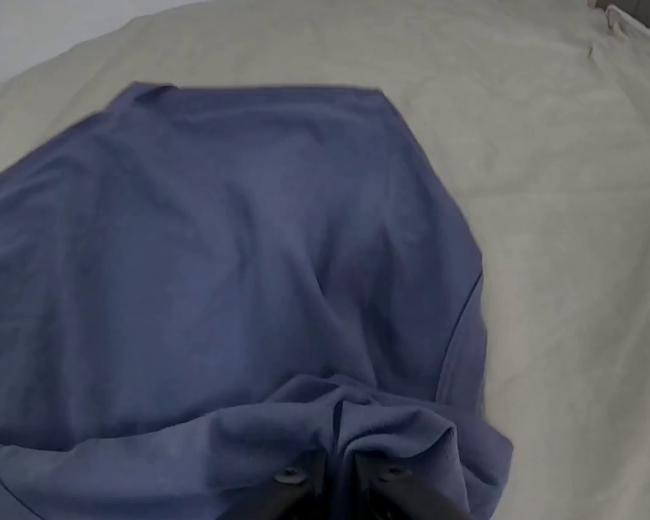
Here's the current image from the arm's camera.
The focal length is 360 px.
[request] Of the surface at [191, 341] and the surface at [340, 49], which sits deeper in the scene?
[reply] surface at [340, 49]
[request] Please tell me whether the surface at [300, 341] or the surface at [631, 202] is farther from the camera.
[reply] surface at [631, 202]
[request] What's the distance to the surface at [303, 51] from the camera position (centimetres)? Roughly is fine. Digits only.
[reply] 31
